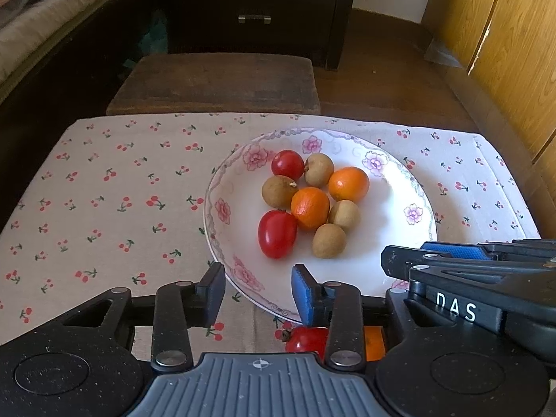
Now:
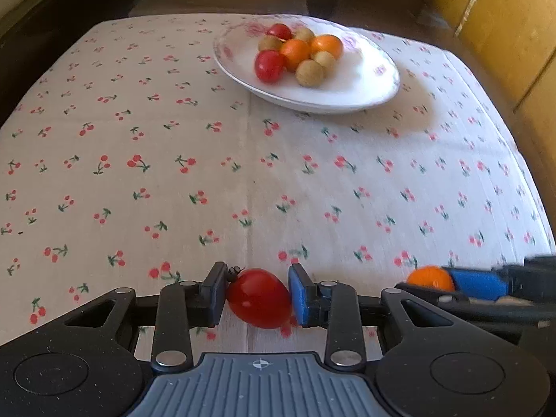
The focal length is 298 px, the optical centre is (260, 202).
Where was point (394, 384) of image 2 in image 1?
on the gripper
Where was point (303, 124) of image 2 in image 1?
hidden
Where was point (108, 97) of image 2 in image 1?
[87, 273]
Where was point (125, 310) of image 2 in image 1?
on the gripper
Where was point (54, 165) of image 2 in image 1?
hidden
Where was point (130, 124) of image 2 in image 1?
hidden
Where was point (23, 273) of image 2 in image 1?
out of view
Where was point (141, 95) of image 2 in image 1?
[124, 273]
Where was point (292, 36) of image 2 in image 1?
[304, 170]
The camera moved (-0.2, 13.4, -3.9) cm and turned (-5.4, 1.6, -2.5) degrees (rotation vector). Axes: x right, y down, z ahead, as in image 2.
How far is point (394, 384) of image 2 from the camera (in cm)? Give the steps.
Match in image 1: it moves with the camera, so can't triangulate
Depth ≈ 4.9 cm
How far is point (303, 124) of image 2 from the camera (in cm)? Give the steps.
Match in image 1: hidden, so can't triangulate
Depth ≈ 24.9 cm
